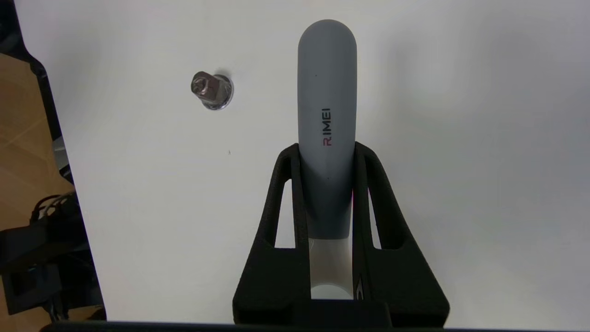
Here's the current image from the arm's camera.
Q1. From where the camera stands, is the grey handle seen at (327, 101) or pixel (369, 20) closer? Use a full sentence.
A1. When the grey handle seen at (327, 101) and pixel (369, 20) are compared by distance to the camera, the closer is the grey handle seen at (327, 101).

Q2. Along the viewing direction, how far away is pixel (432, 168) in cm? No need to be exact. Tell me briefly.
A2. From the lens, pixel (432, 168) is about 28 centimeters away.

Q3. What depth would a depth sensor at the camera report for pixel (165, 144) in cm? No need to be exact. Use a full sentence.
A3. Seen from the camera, pixel (165, 144) lies at a depth of 36 centimeters.

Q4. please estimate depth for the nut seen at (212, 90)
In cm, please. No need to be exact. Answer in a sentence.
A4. The distance between the camera and the nut seen at (212, 90) comes out to 32 centimeters.

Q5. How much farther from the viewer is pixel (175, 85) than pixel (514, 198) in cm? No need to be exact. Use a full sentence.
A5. Relative to the camera, pixel (175, 85) is deeper than pixel (514, 198) by 11 centimeters.

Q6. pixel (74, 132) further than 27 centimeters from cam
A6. Yep

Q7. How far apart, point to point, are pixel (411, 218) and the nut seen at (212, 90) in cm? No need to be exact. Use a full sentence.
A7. The direct distance between pixel (411, 218) and the nut seen at (212, 90) works out to 24 centimeters.

